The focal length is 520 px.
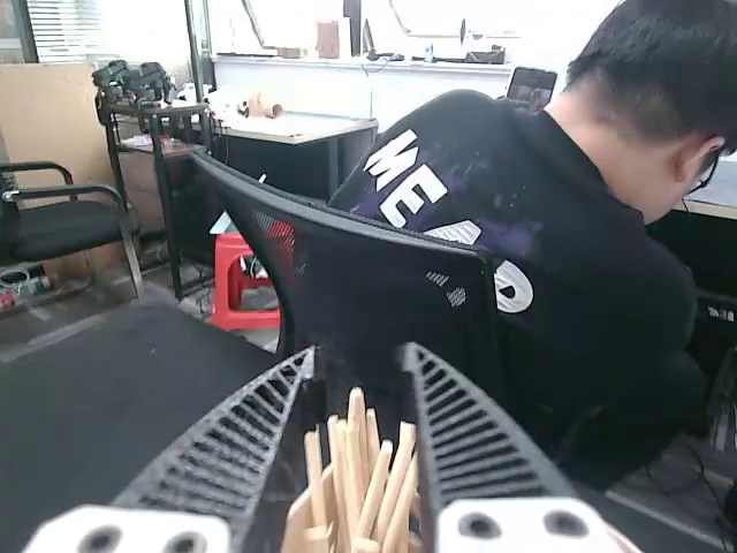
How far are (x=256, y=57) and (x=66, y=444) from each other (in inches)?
91.78

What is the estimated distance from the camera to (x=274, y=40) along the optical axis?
2.461 m

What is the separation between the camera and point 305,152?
6.585 ft

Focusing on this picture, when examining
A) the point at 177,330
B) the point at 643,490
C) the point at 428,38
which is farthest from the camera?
the point at 428,38

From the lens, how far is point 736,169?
1254 mm

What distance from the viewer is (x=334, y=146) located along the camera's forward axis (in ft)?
6.549

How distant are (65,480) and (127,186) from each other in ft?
5.721

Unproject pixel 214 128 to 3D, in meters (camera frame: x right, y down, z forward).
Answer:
(-0.539, -0.515, 1.910)

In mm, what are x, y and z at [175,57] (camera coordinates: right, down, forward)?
(-854, -972, 2400)

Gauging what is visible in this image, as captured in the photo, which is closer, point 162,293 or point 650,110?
point 650,110

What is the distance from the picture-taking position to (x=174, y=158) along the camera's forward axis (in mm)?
1734

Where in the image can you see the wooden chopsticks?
[350,472]

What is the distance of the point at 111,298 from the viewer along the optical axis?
5.842ft

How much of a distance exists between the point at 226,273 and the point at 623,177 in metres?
1.174

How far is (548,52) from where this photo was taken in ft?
6.290

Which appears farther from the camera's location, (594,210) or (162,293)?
(162,293)

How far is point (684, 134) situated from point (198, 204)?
166.6 centimetres

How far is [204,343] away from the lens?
1.887 feet
